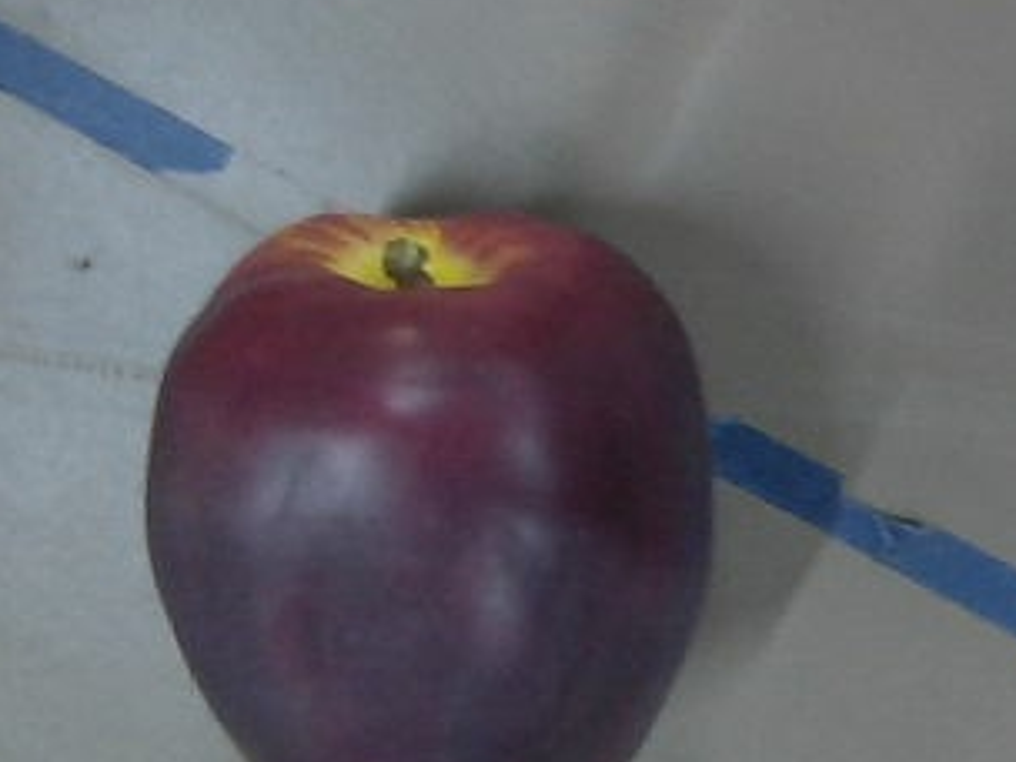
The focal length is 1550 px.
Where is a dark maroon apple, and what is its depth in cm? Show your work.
Pixel: (436, 492)
Edges: (148, 536), (710, 536)
Apparent size = 710 − 148 = 562 px
Actual size ≈ 7.3 cm
Depth = focal length × actual size / apparent size = 1550 × 7.3 / 562 = 20.1 cm
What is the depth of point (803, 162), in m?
0.237
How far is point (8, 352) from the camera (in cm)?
25.5
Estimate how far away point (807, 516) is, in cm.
24.8
